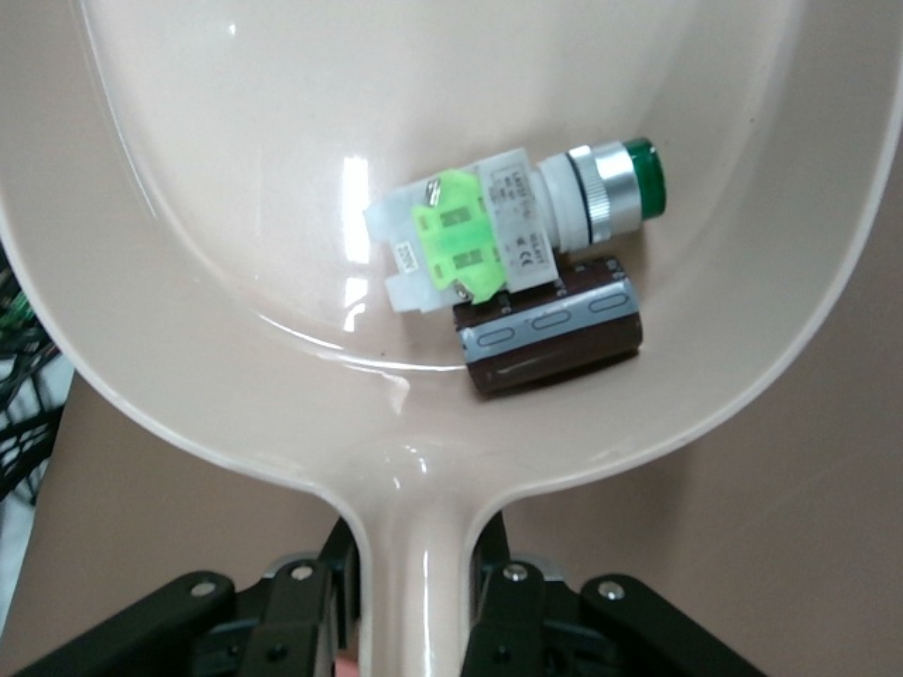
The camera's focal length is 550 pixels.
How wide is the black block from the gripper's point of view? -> 3 cm.
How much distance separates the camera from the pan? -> 18 cm.
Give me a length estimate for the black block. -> 6 cm.
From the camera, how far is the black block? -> 18 cm.
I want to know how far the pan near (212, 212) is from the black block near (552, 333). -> 12 cm.
